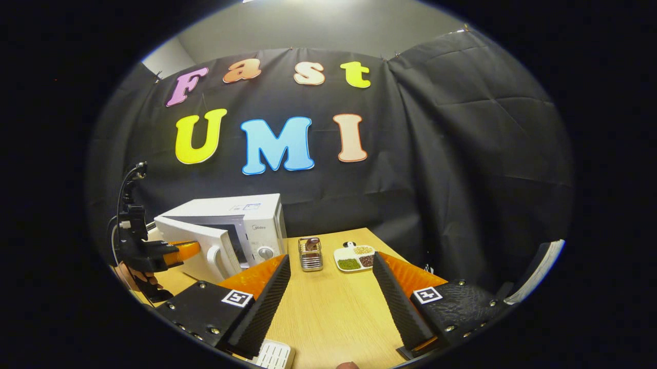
Checking the spot at pixel (423,101) against the spot at pixel (391,72), the one with less depth is the spot at pixel (423,101).
The spot at pixel (412,179) lies at roughly 0.85 m from the camera.
Checking the spot at pixel (264,248) against the spot at pixel (253,78), the one with less depth is the spot at pixel (264,248).
The spot at pixel (405,229) has a depth from the camera of 0.82 m.
The distance between the lens and the spot at pixel (282,190) is 0.75 m.
